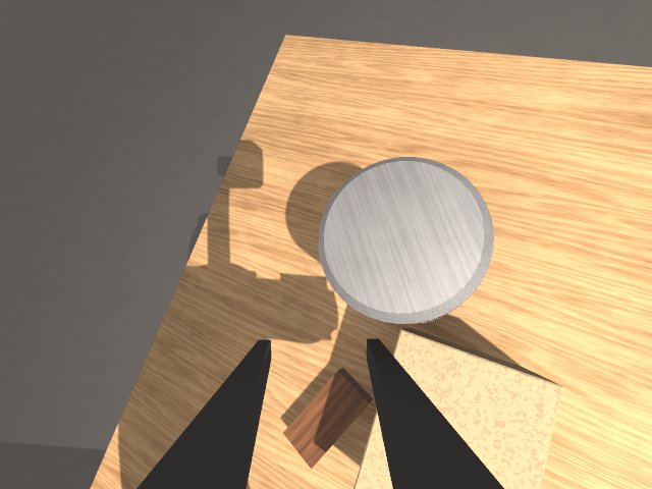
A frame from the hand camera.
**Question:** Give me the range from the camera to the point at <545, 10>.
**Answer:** 45.3 inches

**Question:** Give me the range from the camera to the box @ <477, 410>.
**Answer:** 5.9 inches

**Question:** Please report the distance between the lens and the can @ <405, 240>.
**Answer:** 5.4 inches

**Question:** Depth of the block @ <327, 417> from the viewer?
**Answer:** 8.8 inches

